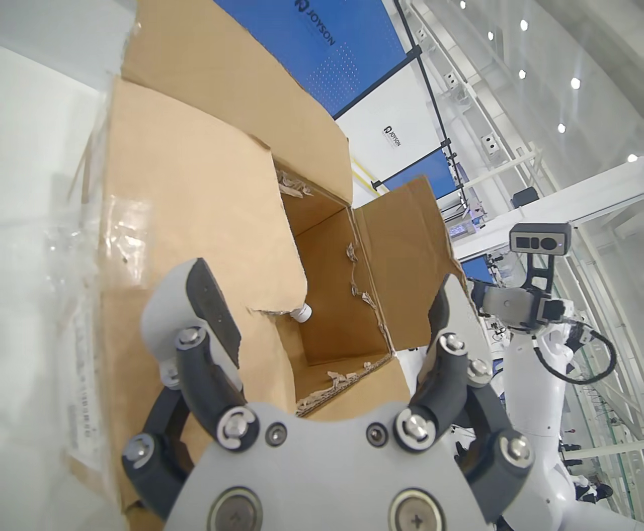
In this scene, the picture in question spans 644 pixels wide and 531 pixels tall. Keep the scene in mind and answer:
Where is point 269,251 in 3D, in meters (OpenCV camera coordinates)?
(-0.048, -0.012, 0.200)

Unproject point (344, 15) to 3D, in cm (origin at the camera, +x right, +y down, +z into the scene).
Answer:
(11.0, -174.3, 156.7)

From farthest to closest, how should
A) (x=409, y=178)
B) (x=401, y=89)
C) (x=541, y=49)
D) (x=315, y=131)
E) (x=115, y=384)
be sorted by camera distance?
(x=541, y=49) → (x=409, y=178) → (x=401, y=89) → (x=315, y=131) → (x=115, y=384)

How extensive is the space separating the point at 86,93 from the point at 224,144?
0.247m

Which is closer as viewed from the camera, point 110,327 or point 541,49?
point 110,327

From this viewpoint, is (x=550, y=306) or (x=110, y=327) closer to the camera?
(x=110, y=327)

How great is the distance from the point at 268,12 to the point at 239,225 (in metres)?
2.101

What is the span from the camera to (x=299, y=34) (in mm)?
1631

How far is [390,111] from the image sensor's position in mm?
2411

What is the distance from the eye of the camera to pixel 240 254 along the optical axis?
0.169 metres

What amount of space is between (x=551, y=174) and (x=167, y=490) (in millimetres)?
9160

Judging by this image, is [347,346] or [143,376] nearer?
[143,376]

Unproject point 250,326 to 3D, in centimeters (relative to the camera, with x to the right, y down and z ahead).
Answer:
(-4.9, 3.8, 15.0)

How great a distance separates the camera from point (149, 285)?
0.406 ft

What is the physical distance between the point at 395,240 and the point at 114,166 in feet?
1.064

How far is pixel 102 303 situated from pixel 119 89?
0.453 feet

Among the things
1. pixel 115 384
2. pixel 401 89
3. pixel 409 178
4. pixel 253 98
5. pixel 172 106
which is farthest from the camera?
pixel 409 178

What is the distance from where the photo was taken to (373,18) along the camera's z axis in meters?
1.615

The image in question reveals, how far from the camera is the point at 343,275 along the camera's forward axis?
382 millimetres

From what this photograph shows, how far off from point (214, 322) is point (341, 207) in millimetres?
324

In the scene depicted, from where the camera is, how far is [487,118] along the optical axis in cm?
643.0

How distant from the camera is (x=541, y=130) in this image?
6.327 metres

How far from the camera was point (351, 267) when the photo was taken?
374 mm
